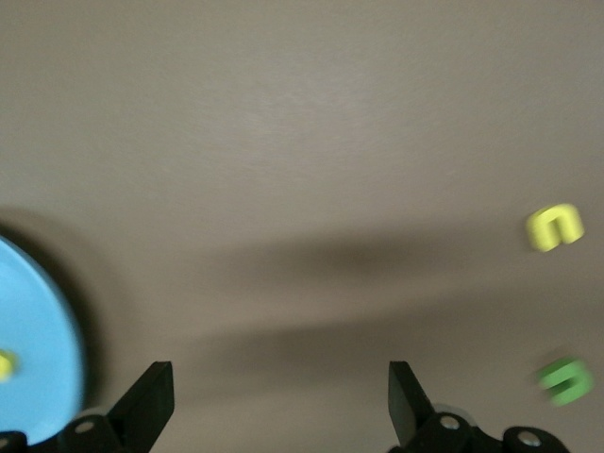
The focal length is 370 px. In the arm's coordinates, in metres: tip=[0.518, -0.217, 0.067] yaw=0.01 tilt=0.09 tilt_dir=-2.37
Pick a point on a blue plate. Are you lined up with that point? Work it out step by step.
Blue plate: at (42, 394)
Spot straight below the gripper: (297, 307)
Gap right in the image ~ -0.175 m
Gap up in the image ~ -0.058 m
Image right, in the arm's axes = (cos(yaw), sin(yaw)) = (cos(0.01), sin(0.01)) = (1.000, 0.010)
Image up, in the arm's axes = (-sin(yaw), cos(yaw)) = (-0.010, 1.000)
Move = gap right * image right + gap up * image up = -0.175 * (1.000, 0.010) + (-0.058) * (-0.010, 1.000) = (-0.174, -0.060) m
Target = tip + move = (0.518, -0.217) + (-0.174, -0.060) = (0.344, -0.277) m
Distance to move = sqrt((-0.174)**2 + (-0.060)**2) = 0.184 m
Lined up (within 0.02 m)? 0.184 >= 0.02, so no
